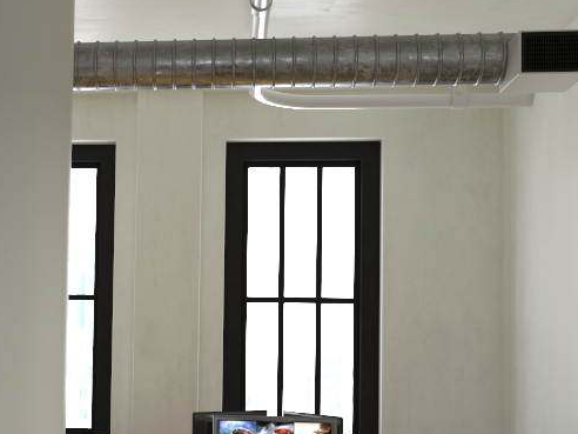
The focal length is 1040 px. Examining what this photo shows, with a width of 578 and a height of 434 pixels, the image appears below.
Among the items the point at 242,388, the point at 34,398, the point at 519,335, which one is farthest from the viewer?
the point at 242,388

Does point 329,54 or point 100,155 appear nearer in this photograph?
point 329,54

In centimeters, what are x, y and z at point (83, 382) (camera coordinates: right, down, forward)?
(-342, 279, 1726)

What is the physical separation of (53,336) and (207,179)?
6.77 metres

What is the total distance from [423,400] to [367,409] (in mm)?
571

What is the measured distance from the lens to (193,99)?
10.9 m

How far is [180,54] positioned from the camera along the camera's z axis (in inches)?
273

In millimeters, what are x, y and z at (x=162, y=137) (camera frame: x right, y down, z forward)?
(-1295, -827, 10797)

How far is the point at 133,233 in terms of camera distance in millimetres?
10879

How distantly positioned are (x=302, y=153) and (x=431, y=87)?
4.65ft

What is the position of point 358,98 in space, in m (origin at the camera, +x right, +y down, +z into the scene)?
(0.61, -1.09, 10.10)

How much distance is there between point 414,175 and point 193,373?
301 centimetres

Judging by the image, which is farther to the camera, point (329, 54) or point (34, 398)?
point (329, 54)

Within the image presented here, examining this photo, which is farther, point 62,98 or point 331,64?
point 331,64

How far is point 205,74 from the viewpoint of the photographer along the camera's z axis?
22.8 feet

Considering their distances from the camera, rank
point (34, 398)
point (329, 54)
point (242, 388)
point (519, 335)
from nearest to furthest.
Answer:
point (34, 398) → point (329, 54) → point (519, 335) → point (242, 388)

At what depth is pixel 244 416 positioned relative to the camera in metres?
6.79

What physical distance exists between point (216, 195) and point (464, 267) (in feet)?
8.48

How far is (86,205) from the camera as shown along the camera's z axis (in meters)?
17.7

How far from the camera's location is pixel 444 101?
10.1 m

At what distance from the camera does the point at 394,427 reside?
10.8 m

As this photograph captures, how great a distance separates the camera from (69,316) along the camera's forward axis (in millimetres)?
17317

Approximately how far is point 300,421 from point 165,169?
452 cm
